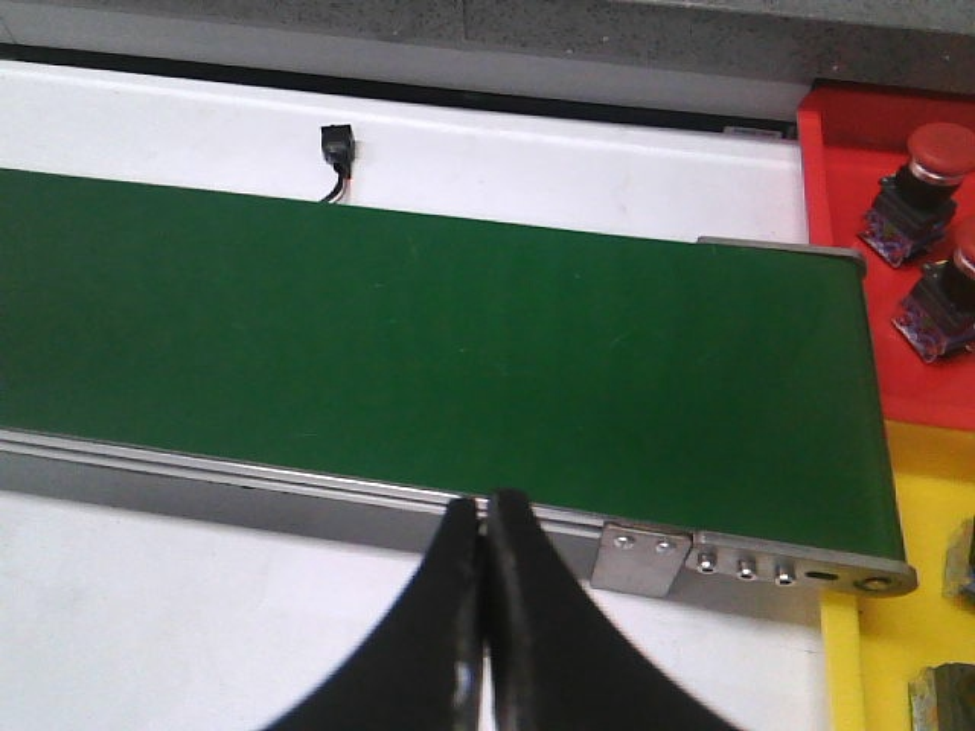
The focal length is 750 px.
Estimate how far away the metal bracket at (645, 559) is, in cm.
28.4
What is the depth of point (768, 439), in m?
0.301
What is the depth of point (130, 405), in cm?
31.5
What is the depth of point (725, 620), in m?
0.325
